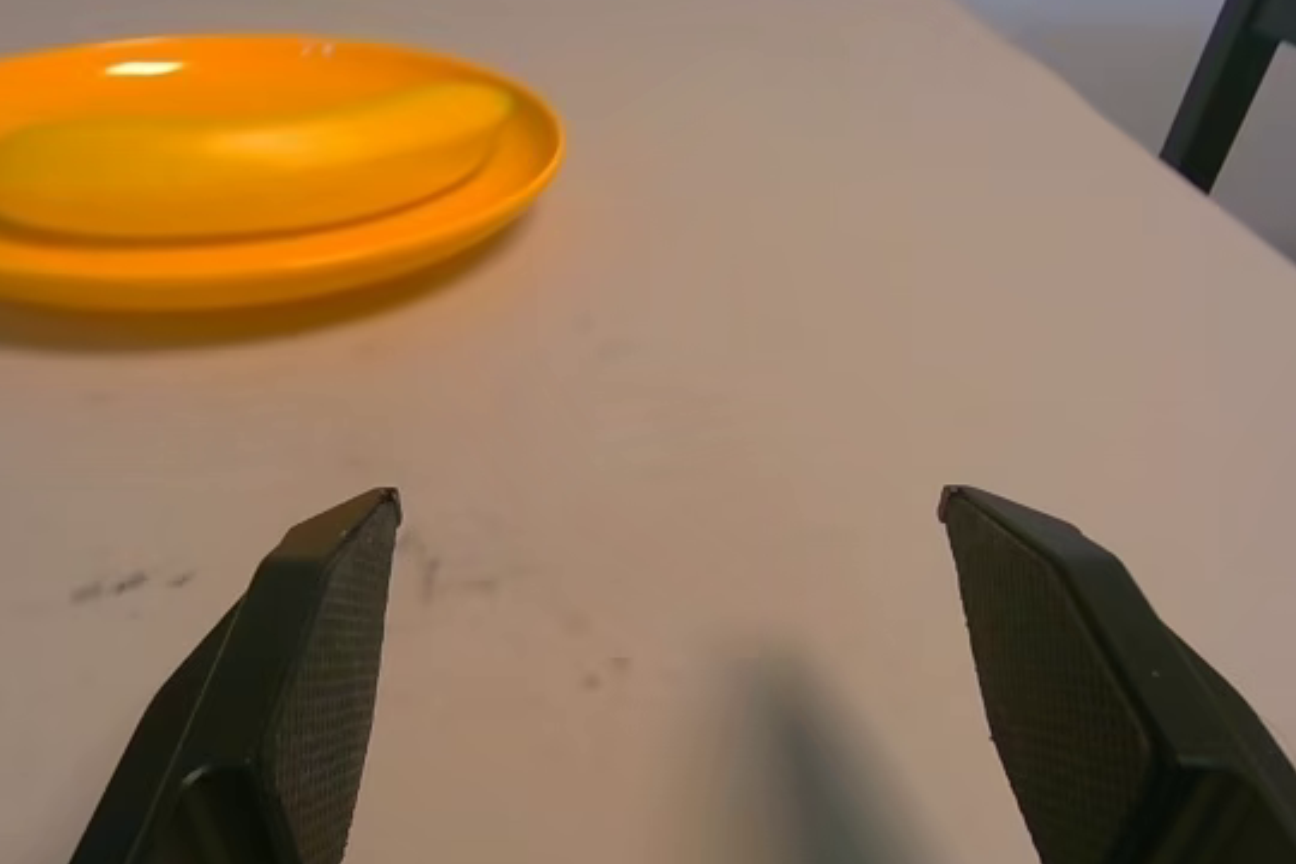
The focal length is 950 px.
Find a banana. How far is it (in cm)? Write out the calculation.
Pixel: (133, 178)
Edge pixels: (228, 118), (239, 233)
Apparent size = √((239 − 228)² + (233 − 118)²) = 116 px
Actual size ≈ 3.0 cm
Depth = focal length × actual size ÷ apparent size = 950 × 3.0 ÷ 116 = 24.6 cm
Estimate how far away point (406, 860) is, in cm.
13.7
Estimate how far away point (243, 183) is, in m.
0.245
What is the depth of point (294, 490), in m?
0.199
